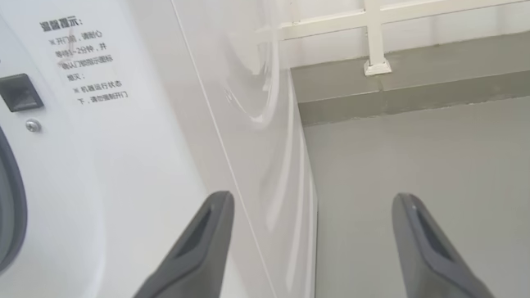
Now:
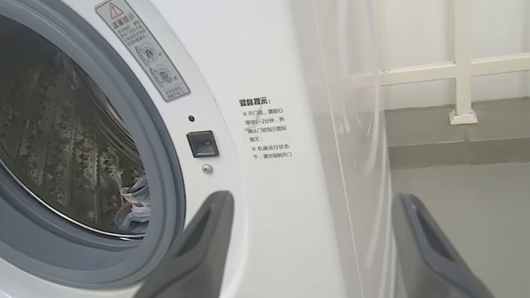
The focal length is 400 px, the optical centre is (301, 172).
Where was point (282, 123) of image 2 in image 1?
[104, 51]
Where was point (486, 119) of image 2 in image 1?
[400, 68]
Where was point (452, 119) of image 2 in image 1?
[366, 70]
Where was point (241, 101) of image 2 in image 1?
[43, 25]
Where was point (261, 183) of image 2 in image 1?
[97, 136]
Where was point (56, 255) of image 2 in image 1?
out of view
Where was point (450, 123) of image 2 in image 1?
[364, 74]
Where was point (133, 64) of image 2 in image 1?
out of view
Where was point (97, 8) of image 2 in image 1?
out of view
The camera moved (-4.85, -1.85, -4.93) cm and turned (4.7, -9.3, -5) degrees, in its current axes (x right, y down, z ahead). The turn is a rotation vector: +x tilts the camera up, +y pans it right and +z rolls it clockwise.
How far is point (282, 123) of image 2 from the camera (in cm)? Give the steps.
Same point in image 1: (104, 51)
Lens distortion: small
With the camera's turn undone = (104, 51) rotated by (-4.7, 9.3, 5) degrees = (191, 80)
Shift in x = 191 − 282 = -91 px
Pixels from centre = 191 − 301 = -110 px
Depth = (focal length × move right − pixels from centre × move ahead) ÷ shift = (400 × (-4.85) − (-110) × (-4.93)) ÷ (-91) = (-1940 − 542.3) ÷ (-91) = -2482.3 ÷ (-91) = 27.3 cm
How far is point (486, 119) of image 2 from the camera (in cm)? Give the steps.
Same point in image 1: (400, 68)
Lens distortion: small
With the camera's turn undone = (400, 68) rotated by (-4.7, 9.3, 5) degrees = (478, 110)
Shift in y = 110 − 119 = -9 px, too small to triangulate
Estimated depth ≈ 114.7 cm
